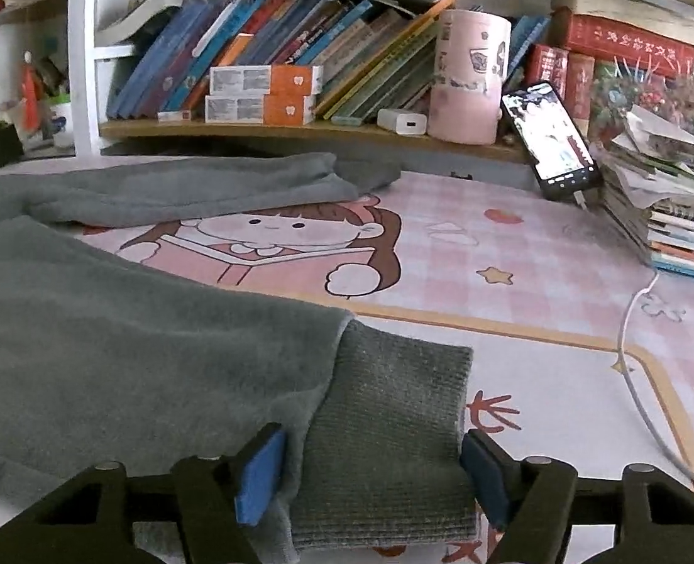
* **the bookshelf at (293, 65) depth value:** 21.8 inches
* **the phone at (551, 139) camera range:** 20.0 inches
* **the point at (153, 254) camera range:** 12.5 inches
* **closest between the point at (55, 327) and the point at (364, 150):** the point at (55, 327)
* **the bookshelf at (293, 65) ↔ the phone at (551, 139) distance:** 13.0 inches
* **range to the point at (523, 161):** 21.0 inches
* **the point at (386, 286) depth:** 11.2 inches
* **the point at (385, 278) depth value:** 11.7 inches
